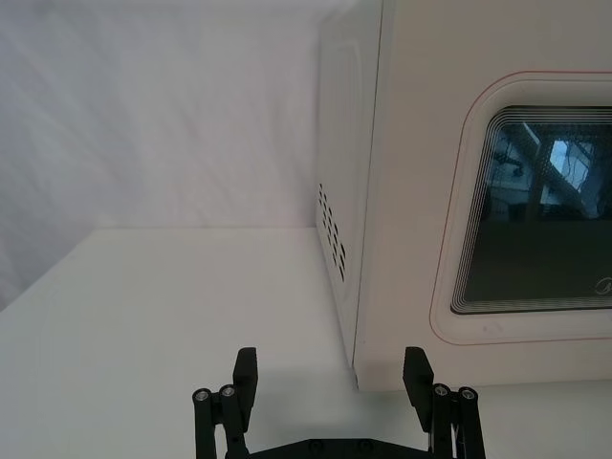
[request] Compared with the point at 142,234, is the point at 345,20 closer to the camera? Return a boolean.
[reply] true
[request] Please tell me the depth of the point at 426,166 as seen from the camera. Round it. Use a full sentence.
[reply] As far as I can tell, the point at 426,166 is 19 centimetres from the camera.
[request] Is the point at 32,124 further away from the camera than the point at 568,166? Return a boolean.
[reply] true
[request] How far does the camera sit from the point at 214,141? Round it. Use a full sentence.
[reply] Seen from the camera, the point at 214,141 lies at a depth of 48 centimetres.
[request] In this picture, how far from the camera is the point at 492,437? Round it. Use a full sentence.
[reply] Relative to the camera, the point at 492,437 sits at a depth of 23 centimetres.
